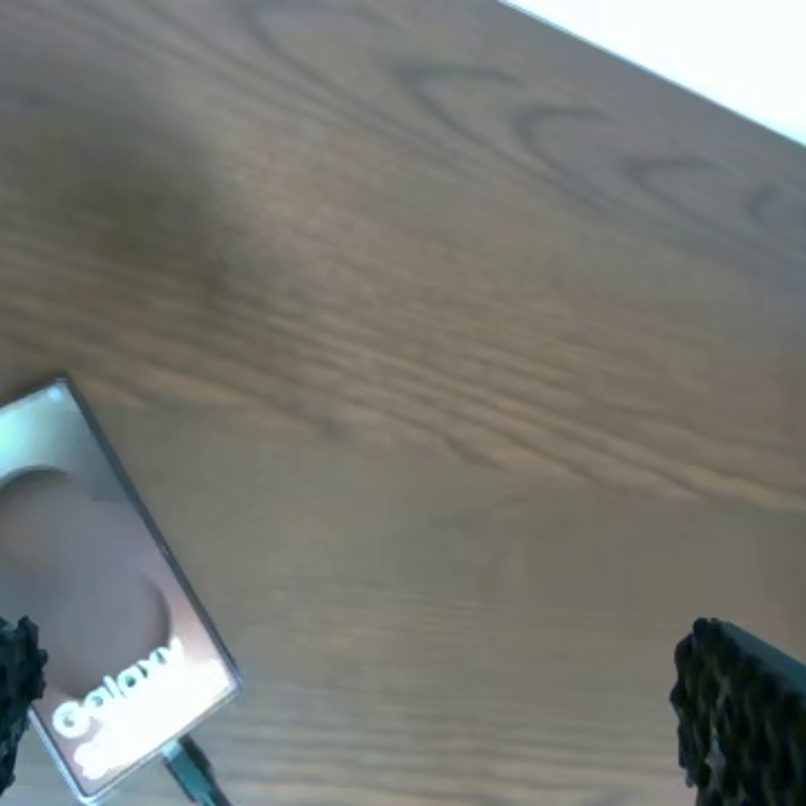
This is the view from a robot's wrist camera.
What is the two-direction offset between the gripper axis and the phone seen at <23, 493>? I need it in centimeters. left 14.3 centimeters / down 9.8 centimeters
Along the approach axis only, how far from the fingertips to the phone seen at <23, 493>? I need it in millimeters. 189 millimeters
